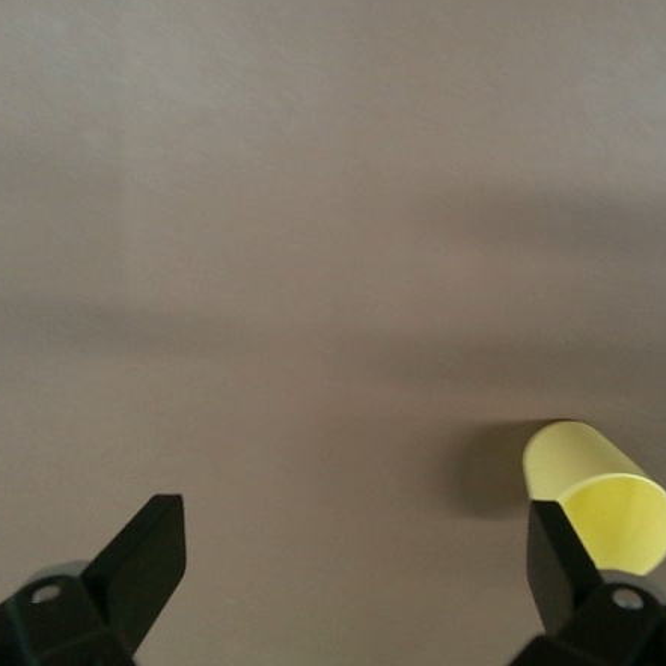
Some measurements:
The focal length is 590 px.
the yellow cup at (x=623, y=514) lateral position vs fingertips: 153 mm right
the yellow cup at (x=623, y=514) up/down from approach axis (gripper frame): 83 mm down
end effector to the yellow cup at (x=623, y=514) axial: 195 mm
